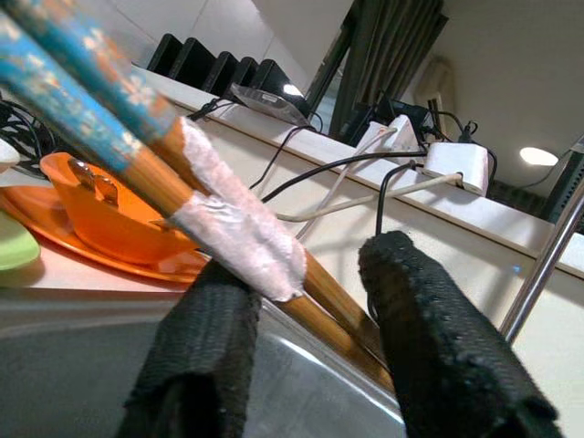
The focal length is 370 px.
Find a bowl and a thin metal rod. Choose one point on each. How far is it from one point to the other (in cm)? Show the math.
Bowl: pixel (119, 230), depth ~ 32.1 cm
Thin metal rod: pixel (568, 221), depth ~ 35.3 cm
Offset in the image plane ~ 41.9 cm
Depth offset = 35.3 - 32.1 = 3.2 cm
Straight-line distance = sqrt(offset in the image plane**2 + depth offset**2) = sqrt(41.9**2 + 3.2**2) = 42.0 cm
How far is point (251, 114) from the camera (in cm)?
62.2
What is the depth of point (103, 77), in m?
0.06
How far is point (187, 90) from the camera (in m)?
0.71
